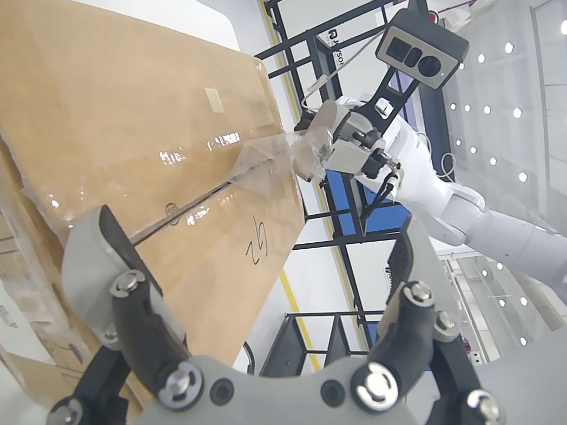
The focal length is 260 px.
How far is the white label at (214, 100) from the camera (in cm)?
21.0
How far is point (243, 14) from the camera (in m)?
2.137
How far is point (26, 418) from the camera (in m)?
0.182
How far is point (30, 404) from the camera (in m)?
0.187
